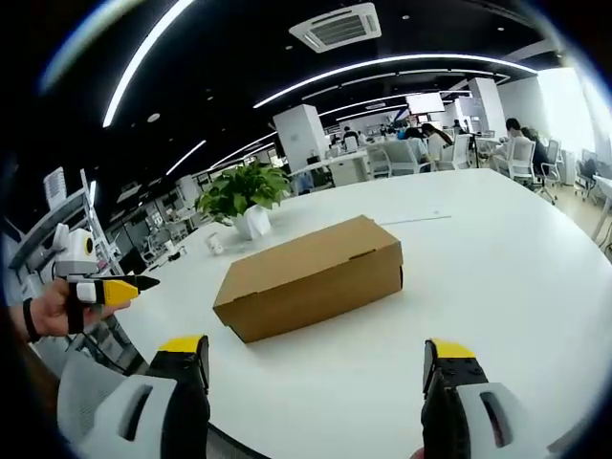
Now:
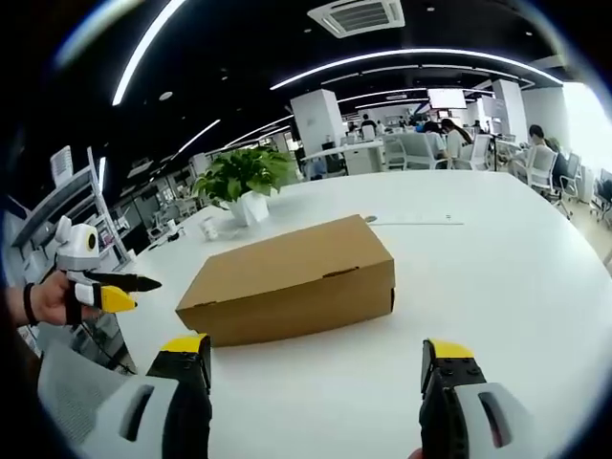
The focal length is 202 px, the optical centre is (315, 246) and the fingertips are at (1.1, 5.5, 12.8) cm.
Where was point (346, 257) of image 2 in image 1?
[362, 245]
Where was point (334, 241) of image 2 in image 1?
[348, 235]
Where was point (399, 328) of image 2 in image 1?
[409, 301]
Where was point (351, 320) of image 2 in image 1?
[369, 300]
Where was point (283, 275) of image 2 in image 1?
[308, 266]
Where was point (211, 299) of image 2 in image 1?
[251, 291]
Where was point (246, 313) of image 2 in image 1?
[282, 300]
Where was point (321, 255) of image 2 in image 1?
[339, 247]
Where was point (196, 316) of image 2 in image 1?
[234, 311]
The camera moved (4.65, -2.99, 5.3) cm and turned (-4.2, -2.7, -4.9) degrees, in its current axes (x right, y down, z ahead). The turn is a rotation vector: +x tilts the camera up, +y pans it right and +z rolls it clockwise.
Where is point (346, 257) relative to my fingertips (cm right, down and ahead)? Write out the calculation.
Match in image 1: (362, 245)
Lens distortion: small
Without the rotation = (362, 245) rotated by (4.2, 2.7, 4.9) degrees = (373, 235)
Parallax in x = 373 - 346 = 27 px
Pixels from centre = 373 - 315 = 58 px
Depth = (focal length * move right - pixels from centre * move ahead) / parallax = (202 * 4.65 - 58 * 5.3) / 27 = (939.3 - 307.4) / 27 = 631.9 / 27 = 23.4 cm
Right of the camera = (x - centre x) * depth / focal length = (346 - 315) * 23.4 / 202 = 3.6 cm
Down from the camera = (y - centre y) * depth / focal length = (257 - 246) * 23.4 / 202 = 1.3 cm
From the fingertips = (right, down, depth) - fingertips = (3.6, 1.3, 23.4) - (1.1, 5.5, 12.8) = (2.5, -4.2, 10.6) cm
Would closing now pinch that exact spot? no
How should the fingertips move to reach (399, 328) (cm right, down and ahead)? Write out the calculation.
Match in image 1: (409, 301)
Lens distortion: too large to triangulate
Depth by eye ~ 22.9 cm
Right of the camera ~ 10.7 cm
Down from the camera ~ 10.5 cm
From the fingertips = (right, down, depth) - fingertips = (10.7, 10.5, 22.9) - (1.1, 5.5, 12.8) = (9.6, 5.0, 10.1) cm
Would closing now pinch that exact spot? no
